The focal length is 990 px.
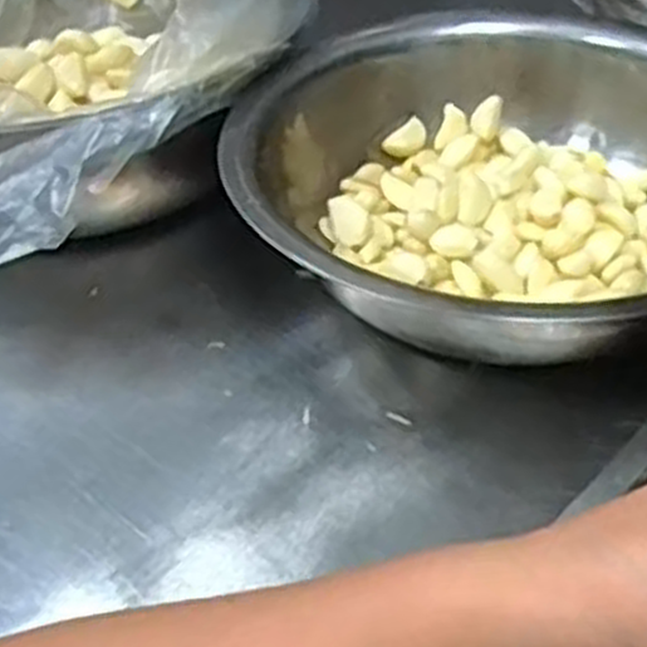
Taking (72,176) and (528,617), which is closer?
(528,617)

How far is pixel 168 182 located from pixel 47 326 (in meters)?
0.103

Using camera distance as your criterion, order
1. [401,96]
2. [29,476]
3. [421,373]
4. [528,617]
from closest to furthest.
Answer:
[528,617], [29,476], [421,373], [401,96]

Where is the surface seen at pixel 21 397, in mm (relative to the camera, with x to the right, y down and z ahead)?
(-149, 36, 488)

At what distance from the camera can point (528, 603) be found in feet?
0.785

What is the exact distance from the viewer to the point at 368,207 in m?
0.539

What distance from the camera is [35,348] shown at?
510 millimetres

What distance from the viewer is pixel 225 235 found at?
23.06 inches

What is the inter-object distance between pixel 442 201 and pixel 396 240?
33mm

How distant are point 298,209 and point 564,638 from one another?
352mm

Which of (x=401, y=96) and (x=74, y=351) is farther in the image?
(x=401, y=96)

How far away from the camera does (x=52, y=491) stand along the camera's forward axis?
0.442m

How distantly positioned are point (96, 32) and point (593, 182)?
0.348 meters

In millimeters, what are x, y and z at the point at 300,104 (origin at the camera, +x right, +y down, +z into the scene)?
(-13, -122, 543)

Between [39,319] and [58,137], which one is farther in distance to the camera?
[39,319]

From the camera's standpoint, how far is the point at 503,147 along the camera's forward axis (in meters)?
0.590

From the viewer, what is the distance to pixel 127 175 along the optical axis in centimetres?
50.7

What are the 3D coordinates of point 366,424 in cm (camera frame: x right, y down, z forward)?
(1.9, 4.5, 45.6)

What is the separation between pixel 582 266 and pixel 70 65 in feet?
1.094

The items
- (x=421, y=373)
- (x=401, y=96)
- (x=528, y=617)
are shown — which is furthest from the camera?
(x=401, y=96)

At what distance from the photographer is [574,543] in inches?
9.55

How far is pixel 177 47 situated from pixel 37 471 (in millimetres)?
227

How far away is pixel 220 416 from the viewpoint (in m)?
0.465
